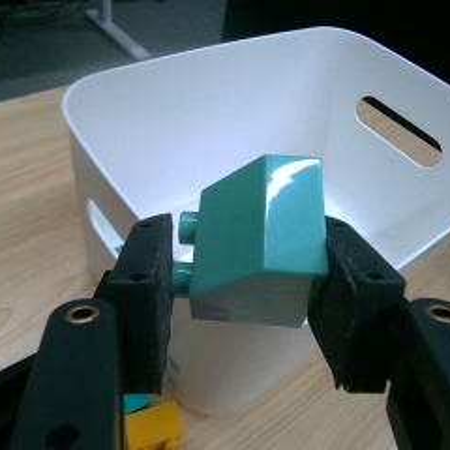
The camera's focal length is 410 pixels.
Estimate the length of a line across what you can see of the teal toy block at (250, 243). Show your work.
Actual size ≈ 4.0 cm
Opposite edges: (250, 164), (250, 321)
Size in pixels = 321 - 164 = 157 px
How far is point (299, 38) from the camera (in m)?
0.31
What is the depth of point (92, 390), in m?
0.05
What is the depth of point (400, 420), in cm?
6.8
